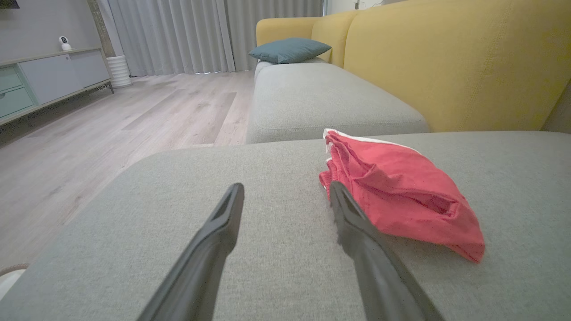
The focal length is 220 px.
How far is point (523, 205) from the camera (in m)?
0.259
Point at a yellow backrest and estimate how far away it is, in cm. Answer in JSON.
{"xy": [466, 57], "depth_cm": 55.6}
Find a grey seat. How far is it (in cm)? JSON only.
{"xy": [92, 280], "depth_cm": 21.2}
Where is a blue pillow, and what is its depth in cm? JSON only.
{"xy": [292, 50], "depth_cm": 155.8}
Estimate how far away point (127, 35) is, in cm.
312.9
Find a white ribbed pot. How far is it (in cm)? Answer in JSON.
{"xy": [117, 61], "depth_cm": 262.6}
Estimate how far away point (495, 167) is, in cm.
33.1
